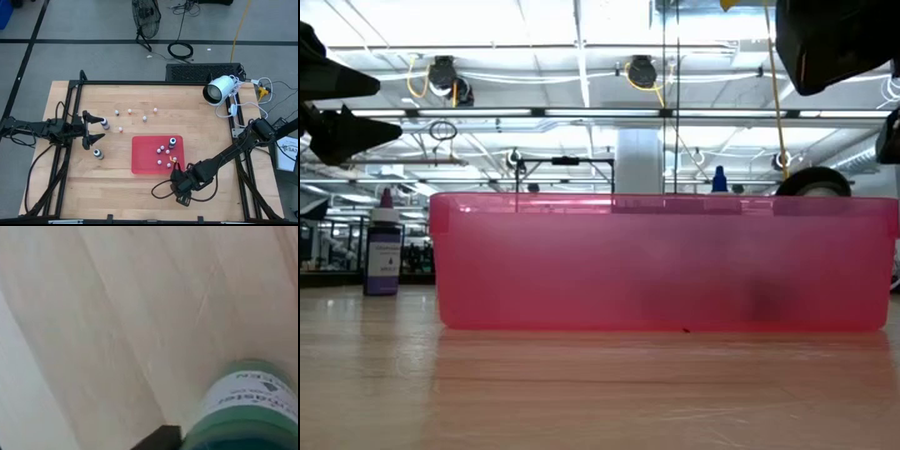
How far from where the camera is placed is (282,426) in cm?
7.8

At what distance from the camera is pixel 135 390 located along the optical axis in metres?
0.166

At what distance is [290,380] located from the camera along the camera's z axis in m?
0.137

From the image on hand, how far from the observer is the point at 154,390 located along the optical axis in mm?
162

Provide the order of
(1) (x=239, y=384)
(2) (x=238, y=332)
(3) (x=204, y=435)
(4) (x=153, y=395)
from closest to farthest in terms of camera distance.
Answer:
1. (3) (x=204, y=435)
2. (1) (x=239, y=384)
3. (2) (x=238, y=332)
4. (4) (x=153, y=395)

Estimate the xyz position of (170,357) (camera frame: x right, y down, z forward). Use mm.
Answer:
(9, 9, 156)

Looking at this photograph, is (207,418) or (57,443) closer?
(207,418)

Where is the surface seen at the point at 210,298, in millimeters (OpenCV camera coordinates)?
(24, -15, 144)

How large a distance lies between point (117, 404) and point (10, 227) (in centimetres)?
8.9

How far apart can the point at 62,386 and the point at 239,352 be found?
8.6 centimetres

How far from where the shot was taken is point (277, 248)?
5.15 inches

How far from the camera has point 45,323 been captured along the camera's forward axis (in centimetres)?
17.7

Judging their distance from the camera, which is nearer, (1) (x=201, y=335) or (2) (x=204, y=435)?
(2) (x=204, y=435)

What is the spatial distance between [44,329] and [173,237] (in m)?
0.074

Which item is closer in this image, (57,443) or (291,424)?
(291,424)

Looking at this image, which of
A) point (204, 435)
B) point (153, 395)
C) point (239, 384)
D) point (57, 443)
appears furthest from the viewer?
point (57, 443)

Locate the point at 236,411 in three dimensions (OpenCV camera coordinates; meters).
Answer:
(0.021, 0.017, 0.084)

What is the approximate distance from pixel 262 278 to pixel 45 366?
0.108 metres

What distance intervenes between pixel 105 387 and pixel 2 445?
0.073 meters

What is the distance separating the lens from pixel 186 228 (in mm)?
143

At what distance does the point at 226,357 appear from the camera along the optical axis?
0.146m

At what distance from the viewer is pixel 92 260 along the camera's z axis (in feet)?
0.530

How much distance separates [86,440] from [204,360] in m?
0.074
